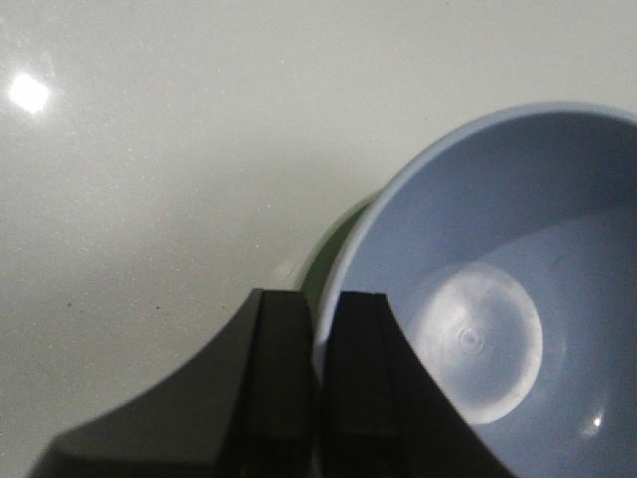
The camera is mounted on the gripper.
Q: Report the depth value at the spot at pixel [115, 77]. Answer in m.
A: It's 0.223 m away.
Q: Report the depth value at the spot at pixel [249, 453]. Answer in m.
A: It's 0.074 m away.
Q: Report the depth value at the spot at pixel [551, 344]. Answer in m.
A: It's 0.170 m away.
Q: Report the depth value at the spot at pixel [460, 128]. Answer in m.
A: It's 0.133 m away.
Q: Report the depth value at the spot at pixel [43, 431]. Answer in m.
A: It's 0.195 m away.
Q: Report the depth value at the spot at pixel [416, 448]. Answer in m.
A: It's 0.069 m away.
